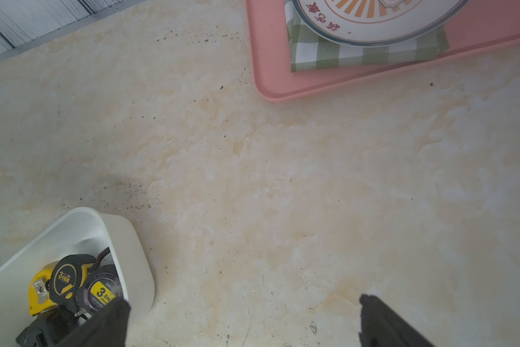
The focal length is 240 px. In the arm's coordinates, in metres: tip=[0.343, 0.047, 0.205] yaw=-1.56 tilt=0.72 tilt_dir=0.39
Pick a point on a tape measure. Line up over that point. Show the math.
Tape measure: pixel (71, 270)
Where the gripper would land: (298, 245)
Offset right in the picture ≈ -0.296 m
Offset up in the picture ≈ -0.038 m
Picture right, in the arm's axes = (cos(yaw), sin(yaw)) = (cos(-1.56), sin(-1.56)) = (0.011, -1.000)
Picture up, in the arm's axes = (-sin(yaw), cos(yaw)) = (1.000, 0.011)
Move = offset right × picture right + offset up × picture up = -0.296 × (0.011, -1.000) + (-0.038) × (1.000, 0.011) = (-0.041, 0.296) m
New position = tip + move = (0.343, 0.047) + (-0.041, 0.296) = (0.302, 0.343) m
Distance to move = √((-0.041)² + 0.296²) = 0.299 m
Lined up before the move (within 0.02 m)? 0.299 ≥ 0.02, so no
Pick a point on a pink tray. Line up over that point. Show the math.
Pink tray: pixel (508, 13)
Where the gripper would land: (298, 245)
Offset right in the picture ≈ 0.217 m
Offset up in the picture ≈ 0.222 m
Picture right, in the arm's axes = (cos(yaw), sin(yaw)) = (cos(-1.56), sin(-1.56)) = (0.011, -1.000)
Picture up, in the arm's axes = (-sin(yaw), cos(yaw)) = (1.000, 0.011)
Move = offset right × picture right + offset up × picture up = 0.217 × (0.011, -1.000) + 0.222 × (1.000, 0.011) = (0.224, -0.215) m
New position = tip + move = (0.343, 0.047) + (0.224, -0.215) = (0.567, -0.168) m
Distance to move = √(0.224² + (-0.215)²) = 0.310 m
Lined up before the move (within 0.02 m)? 0.310 ≥ 0.02, so no
